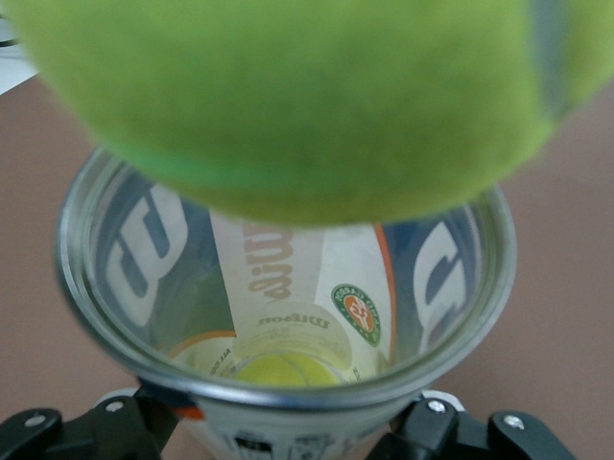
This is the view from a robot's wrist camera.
**Question:** sideways + vertical offset from gripper axis to the held ball at (307, 96)
In cm, please. No need to be exact. Just the number. Positive means right and up.
**Answer:** [1, 10]

**Question:** Give me the range from the camera to the held ball at (307, 96). In cm, please. No need to be exact. Just the number.
**Answer:** 8

